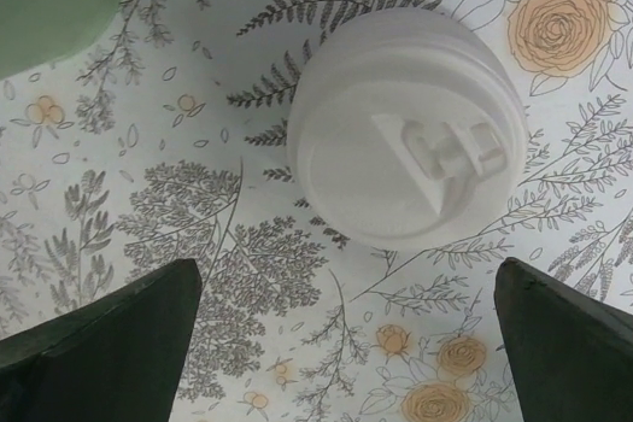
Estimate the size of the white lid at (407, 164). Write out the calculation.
Real span ≈ 9.2 cm
Edge pixels: (407, 11), (407, 248)
Span in the image = 248 - 11 = 237 px
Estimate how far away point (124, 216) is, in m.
0.26
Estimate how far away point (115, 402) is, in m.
0.10
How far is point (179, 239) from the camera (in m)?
0.26
